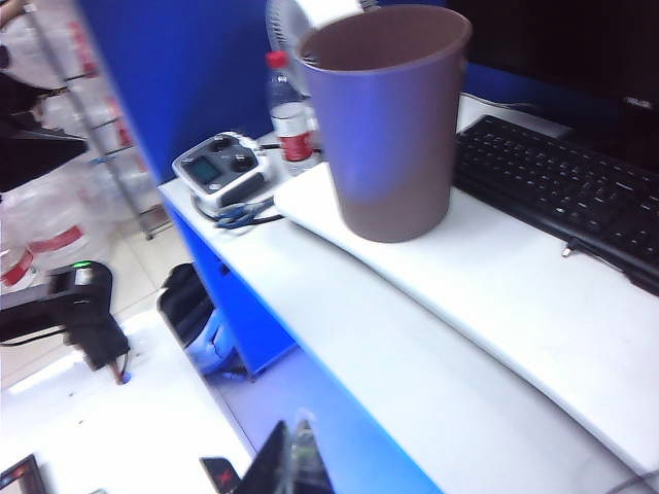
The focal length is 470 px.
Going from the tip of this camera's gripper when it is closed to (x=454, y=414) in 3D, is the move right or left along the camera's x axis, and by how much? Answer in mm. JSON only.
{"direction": "right", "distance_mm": 139}

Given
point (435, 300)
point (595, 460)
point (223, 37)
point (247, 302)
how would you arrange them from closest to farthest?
point (595, 460) < point (435, 300) < point (223, 37) < point (247, 302)

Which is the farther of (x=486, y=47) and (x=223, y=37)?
(x=223, y=37)

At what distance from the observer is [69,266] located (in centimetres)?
60.7

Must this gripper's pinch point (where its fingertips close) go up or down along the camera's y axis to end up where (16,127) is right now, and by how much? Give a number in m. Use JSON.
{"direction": "up", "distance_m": 0.142}

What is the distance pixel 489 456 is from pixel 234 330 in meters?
0.970

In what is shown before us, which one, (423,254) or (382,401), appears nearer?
(382,401)

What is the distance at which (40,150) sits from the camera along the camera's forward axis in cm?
41.3

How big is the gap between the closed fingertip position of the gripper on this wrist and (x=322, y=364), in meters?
0.508

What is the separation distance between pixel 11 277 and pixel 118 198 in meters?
0.564

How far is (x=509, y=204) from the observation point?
65.4cm

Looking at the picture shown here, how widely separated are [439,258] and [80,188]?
6.341ft

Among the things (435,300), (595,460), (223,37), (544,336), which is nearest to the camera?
(595,460)

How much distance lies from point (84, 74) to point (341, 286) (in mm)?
1740

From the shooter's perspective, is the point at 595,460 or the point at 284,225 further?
the point at 284,225

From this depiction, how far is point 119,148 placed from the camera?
2.082m

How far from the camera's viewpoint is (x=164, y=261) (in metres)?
2.121

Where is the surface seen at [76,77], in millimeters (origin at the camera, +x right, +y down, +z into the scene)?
(-1027, -667, 1867)

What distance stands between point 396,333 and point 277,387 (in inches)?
39.41

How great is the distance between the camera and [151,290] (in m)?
1.988

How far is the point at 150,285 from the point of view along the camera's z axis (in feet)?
6.602

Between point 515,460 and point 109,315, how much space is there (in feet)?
1.687

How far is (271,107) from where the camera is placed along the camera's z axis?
2.821 feet

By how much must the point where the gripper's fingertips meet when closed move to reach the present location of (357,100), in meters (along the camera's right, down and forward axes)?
(0.033, -0.192, 0.404)

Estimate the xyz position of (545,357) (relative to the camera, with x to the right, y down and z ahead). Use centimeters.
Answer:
(21.9, 11.7, 49.2)

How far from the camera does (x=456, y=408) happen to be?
1.698 feet

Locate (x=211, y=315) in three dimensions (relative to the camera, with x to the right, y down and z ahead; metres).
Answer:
(-0.362, 0.204, 1.369)
